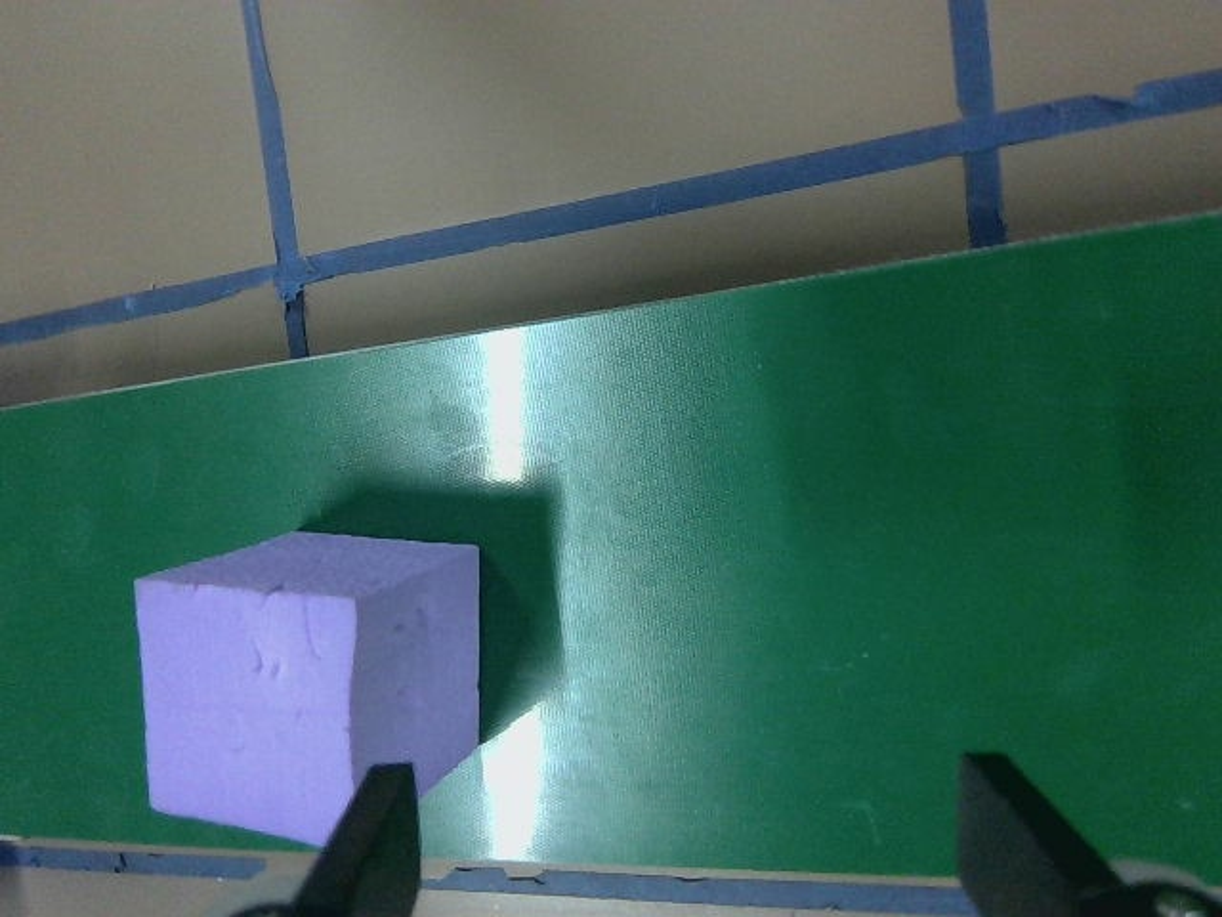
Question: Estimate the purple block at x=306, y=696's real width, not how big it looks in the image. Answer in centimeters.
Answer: 8.4 cm

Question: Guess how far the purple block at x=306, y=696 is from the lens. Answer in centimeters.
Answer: 20.4 cm

